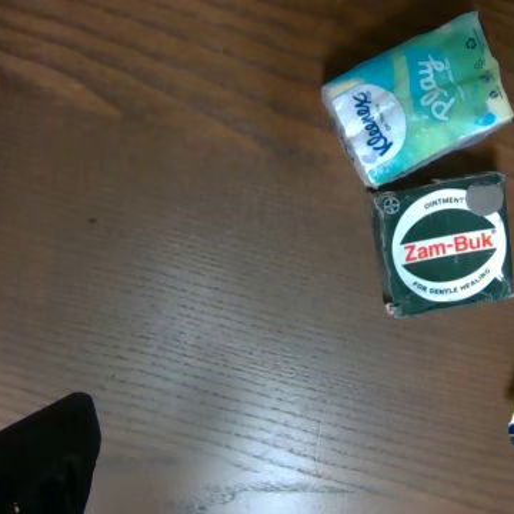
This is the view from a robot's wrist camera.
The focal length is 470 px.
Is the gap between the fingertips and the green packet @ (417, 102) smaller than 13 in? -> Yes
